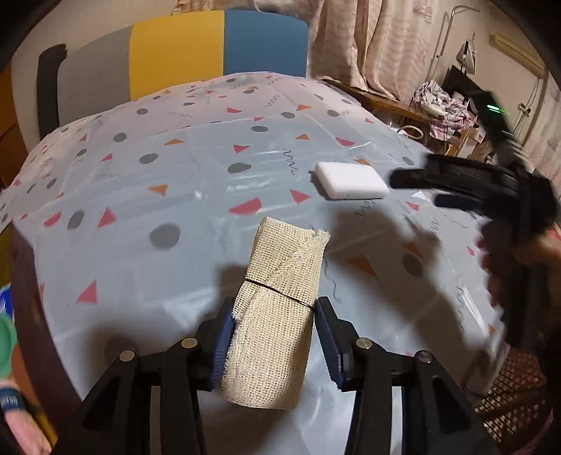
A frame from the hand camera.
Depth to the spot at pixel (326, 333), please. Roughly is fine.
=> That's 3 inches.
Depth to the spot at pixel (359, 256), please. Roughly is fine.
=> That's 8 inches.
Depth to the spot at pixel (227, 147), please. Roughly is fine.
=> That's 12 inches.
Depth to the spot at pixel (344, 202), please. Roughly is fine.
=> That's 10 inches.
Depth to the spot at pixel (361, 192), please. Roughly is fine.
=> That's 10 inches.
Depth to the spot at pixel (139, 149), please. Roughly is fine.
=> That's 11 inches.
